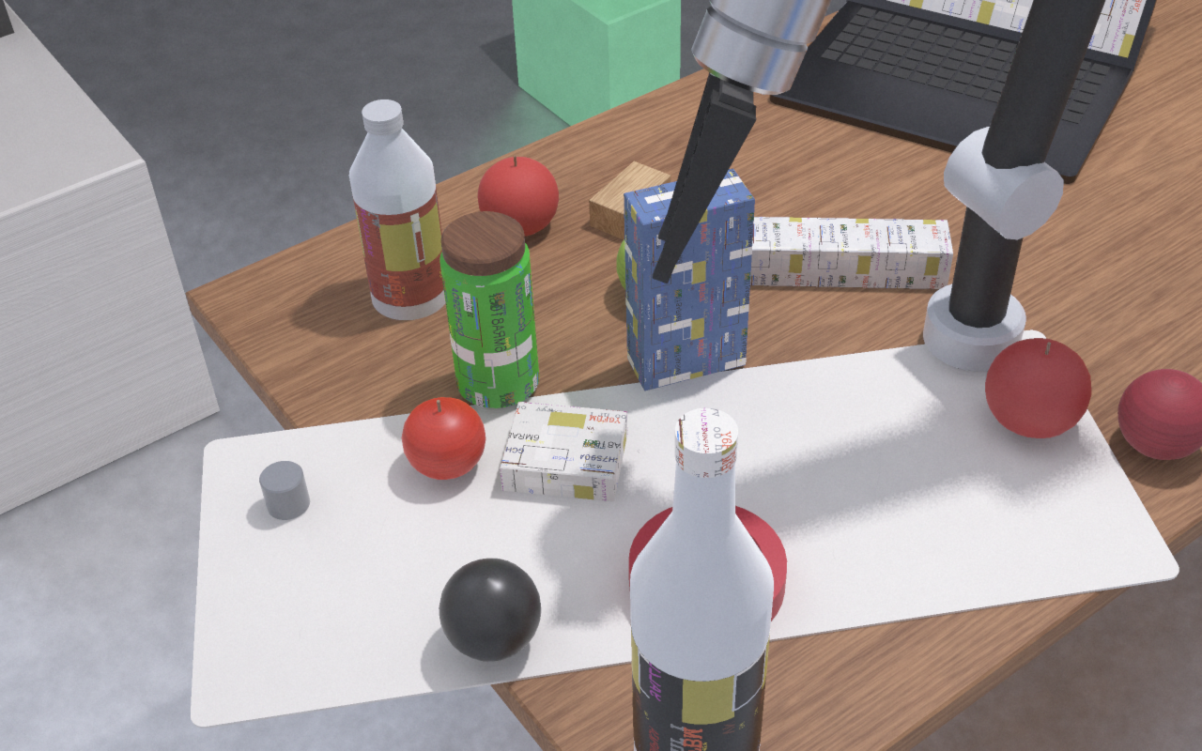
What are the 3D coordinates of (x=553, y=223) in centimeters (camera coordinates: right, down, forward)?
(-4.3, -13.6, 129.1)

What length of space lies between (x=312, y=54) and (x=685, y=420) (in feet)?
7.54

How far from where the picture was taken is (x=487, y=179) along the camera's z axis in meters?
1.25

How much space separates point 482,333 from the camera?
1058 mm

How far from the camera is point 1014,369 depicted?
1045mm

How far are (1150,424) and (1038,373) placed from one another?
3.40 inches

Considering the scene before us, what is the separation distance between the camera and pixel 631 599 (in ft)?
2.50

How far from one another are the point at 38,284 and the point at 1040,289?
122.4 cm

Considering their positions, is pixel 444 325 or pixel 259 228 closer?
pixel 444 325

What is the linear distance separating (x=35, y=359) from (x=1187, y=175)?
54.55 inches

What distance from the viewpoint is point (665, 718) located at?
0.79 metres

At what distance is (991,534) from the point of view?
1015 mm

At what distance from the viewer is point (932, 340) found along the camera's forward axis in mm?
1139

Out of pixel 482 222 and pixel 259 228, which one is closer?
pixel 482 222

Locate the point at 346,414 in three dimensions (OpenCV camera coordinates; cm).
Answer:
(-19.9, 3.0, 112.3)

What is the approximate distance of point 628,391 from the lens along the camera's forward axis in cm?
112.9

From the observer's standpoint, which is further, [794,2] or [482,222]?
[482,222]
